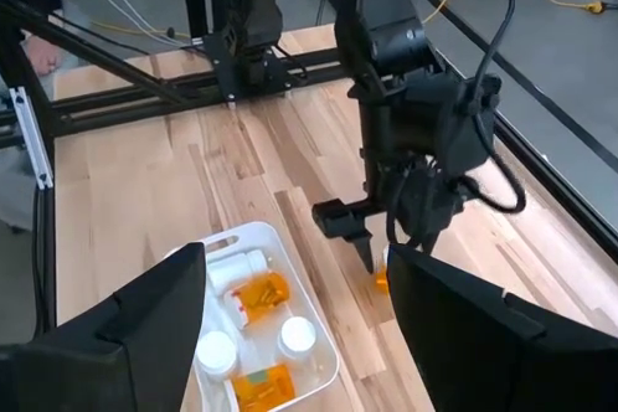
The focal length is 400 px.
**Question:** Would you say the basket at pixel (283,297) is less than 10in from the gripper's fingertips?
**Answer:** no

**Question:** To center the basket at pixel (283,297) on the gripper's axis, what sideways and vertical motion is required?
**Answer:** right: 0.5in, down: 9.6in

